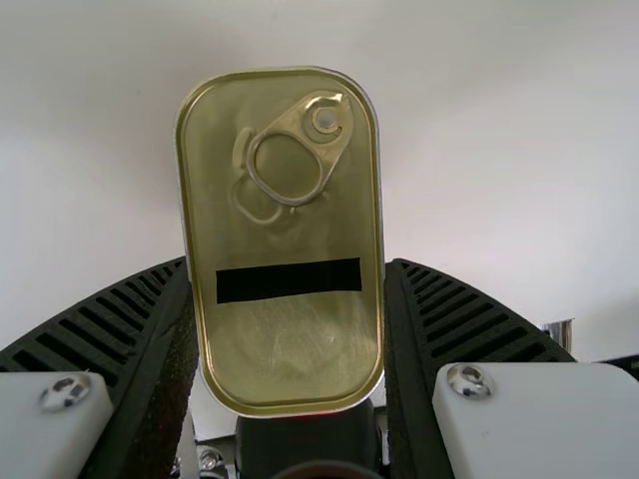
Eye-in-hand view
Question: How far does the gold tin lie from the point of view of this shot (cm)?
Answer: Maybe 11 centimeters.

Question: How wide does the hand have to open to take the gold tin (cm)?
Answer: The gold tin: about 6 centimeters.

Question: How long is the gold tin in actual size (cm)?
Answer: Around 10 centimeters long.

